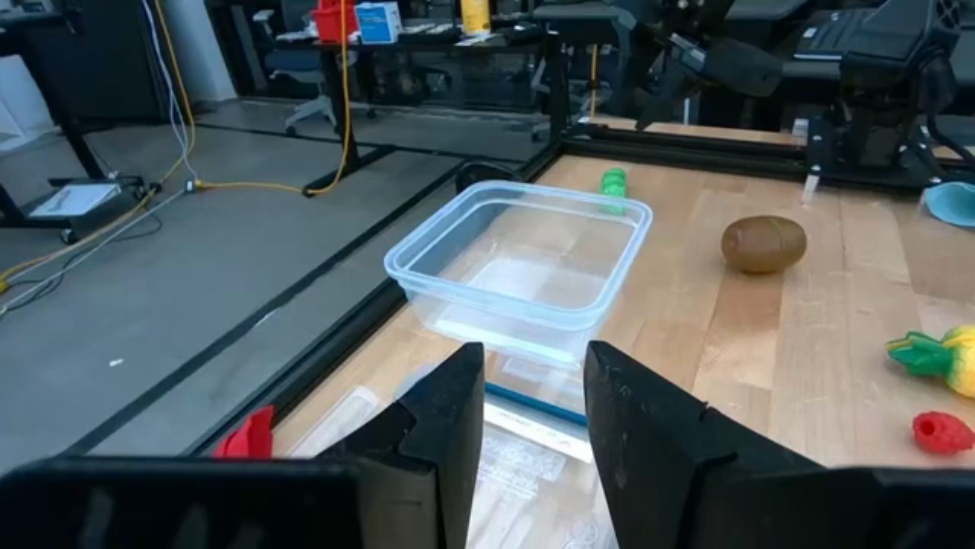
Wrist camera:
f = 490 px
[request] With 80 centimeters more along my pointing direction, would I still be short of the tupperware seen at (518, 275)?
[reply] no
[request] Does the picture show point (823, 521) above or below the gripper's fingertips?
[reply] below
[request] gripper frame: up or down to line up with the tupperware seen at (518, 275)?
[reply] down
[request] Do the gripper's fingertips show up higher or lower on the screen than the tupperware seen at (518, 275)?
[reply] lower
